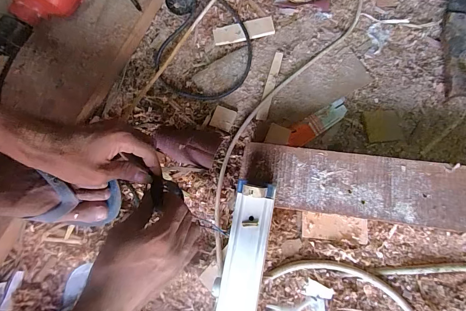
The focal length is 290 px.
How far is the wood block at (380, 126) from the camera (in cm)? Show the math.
Endpoints: (363, 126), (401, 126)
Real size ≈ 6.1 cm
Apparent size = 401 - 363 = 38 px
Distance from the camera = focal length * real size / apparent size = 290 * 6.1 / 38 = 46.6 cm
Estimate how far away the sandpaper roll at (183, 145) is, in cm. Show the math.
Endpoints: (152, 136), (219, 146)
Real size ≈ 10.4 cm
Apparent size = sqrt((219 - 152)^2 + (146 - 136)^2) = 68 px
Distance from the camera = focal length * real size / apparent size = 290 * 10.4 / 68 = 44.4 cm
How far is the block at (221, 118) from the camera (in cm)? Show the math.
Endpoints: (211, 114), (234, 124)
Real size ≈ 4.0 cm
Apparent size = sqrt((234 - 211)^2 + (124 - 114)^2) = 25 px
Distance from the camera = focal length * real size / apparent size = 290 * 4.0 / 25 = 46.4 cm
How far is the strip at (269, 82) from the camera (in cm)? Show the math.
Endpoints: (280, 51), (260, 121)
Real size ≈ 12.1 cm
Apparent size = sqrt((280 - 260)^2 + (121 - 51)^2) = 73 px
Distance from the camera = focal length * real size / apparent size = 290 * 12.1 / 73 = 48.1 cm
